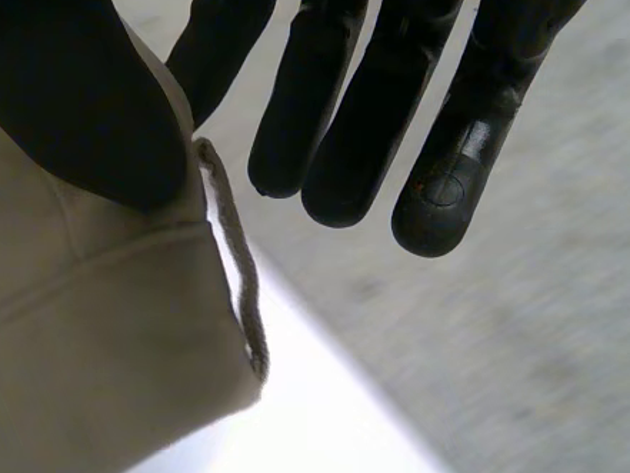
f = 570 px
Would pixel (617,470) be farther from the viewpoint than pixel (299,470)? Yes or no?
Yes.

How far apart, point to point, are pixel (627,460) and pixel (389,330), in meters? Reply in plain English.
Looks like 0.257 meters.

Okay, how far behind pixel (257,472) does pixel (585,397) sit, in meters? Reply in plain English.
0.195 meters behind.

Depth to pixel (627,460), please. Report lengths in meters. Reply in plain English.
Depth: 0.578 meters.

